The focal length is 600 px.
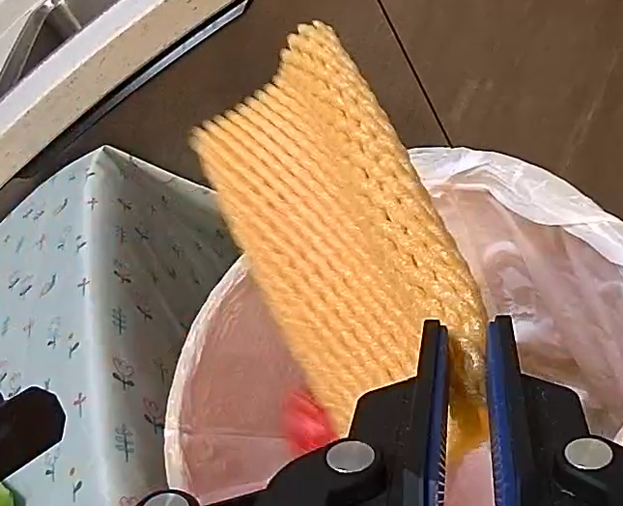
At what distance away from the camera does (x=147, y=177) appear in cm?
55.7

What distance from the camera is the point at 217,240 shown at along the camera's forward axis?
61.8 centimetres

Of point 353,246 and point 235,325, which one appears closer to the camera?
point 353,246

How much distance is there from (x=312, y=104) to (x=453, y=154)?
0.147 meters

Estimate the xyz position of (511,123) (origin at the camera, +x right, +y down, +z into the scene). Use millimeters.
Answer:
(249, -163, 711)

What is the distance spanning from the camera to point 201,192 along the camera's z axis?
23.27 inches

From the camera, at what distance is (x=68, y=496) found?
0.290m

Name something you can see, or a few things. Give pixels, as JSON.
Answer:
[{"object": "orange foam net", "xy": [339, 220]}]

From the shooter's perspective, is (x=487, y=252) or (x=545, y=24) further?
(x=545, y=24)

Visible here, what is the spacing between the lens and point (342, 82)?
6.73 inches

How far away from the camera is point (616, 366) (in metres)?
0.307

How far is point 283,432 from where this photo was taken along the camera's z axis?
0.369 meters

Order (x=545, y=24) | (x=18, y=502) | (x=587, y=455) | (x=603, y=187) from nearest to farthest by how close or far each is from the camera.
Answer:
(x=587, y=455), (x=18, y=502), (x=545, y=24), (x=603, y=187)

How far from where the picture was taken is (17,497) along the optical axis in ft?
1.025

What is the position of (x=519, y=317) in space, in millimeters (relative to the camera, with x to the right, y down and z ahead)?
(135, 44, 376)

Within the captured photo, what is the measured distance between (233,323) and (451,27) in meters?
0.425

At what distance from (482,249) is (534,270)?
0.112ft

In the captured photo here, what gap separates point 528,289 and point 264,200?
216mm
